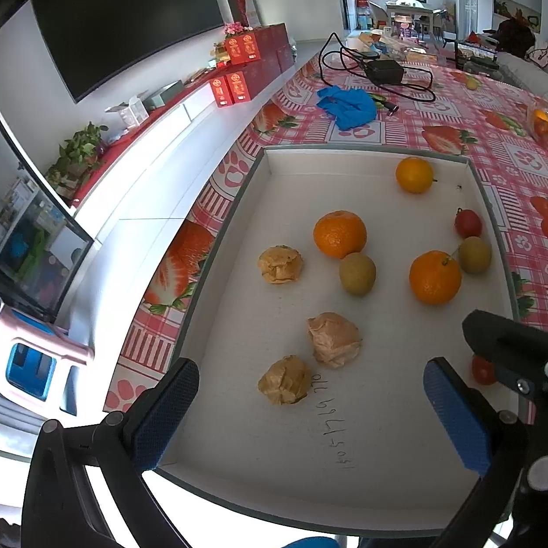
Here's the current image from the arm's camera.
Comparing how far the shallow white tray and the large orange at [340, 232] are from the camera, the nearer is the shallow white tray.
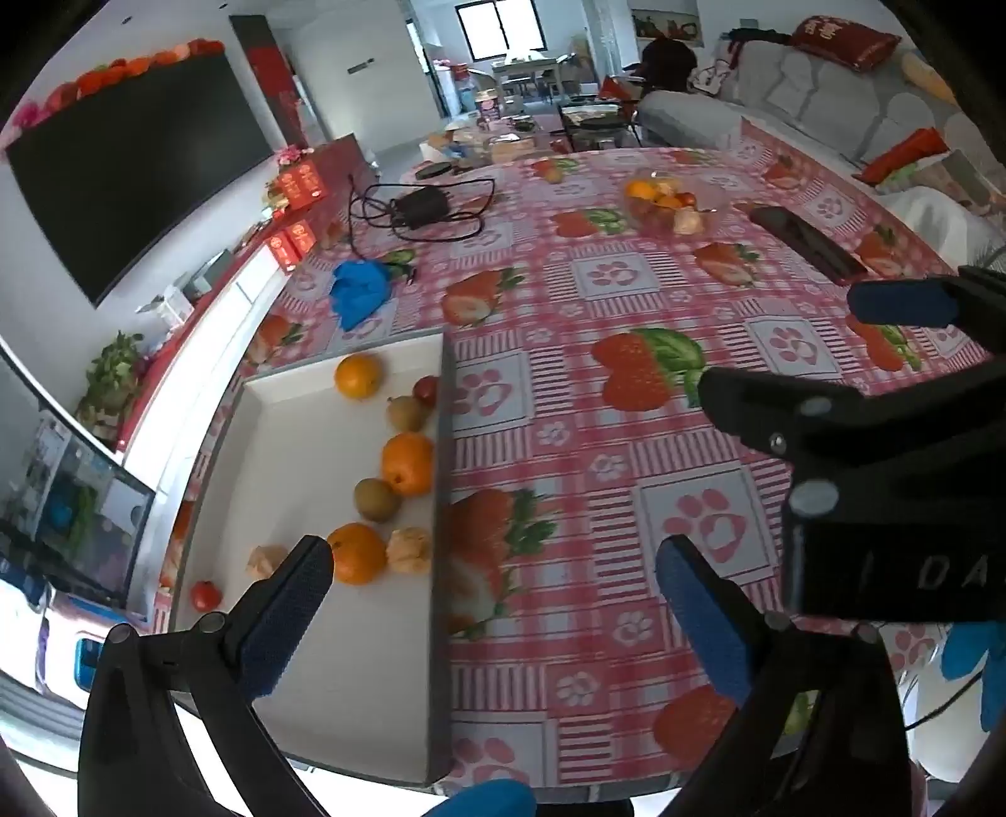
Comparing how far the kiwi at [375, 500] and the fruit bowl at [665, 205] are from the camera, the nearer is the kiwi.
